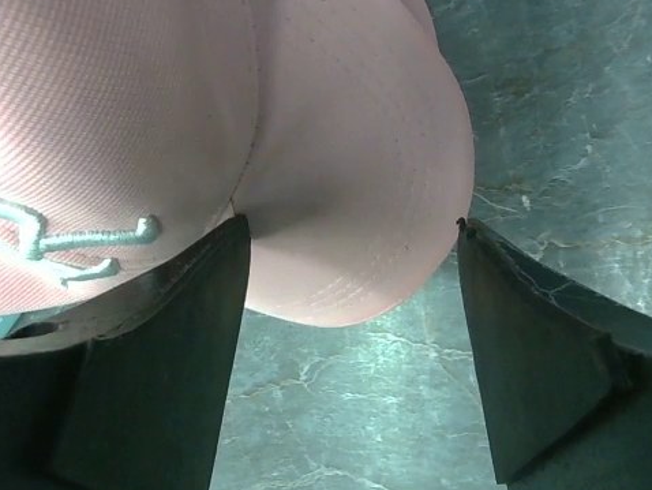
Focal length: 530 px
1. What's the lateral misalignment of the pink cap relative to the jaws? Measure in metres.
Left 0.029 metres
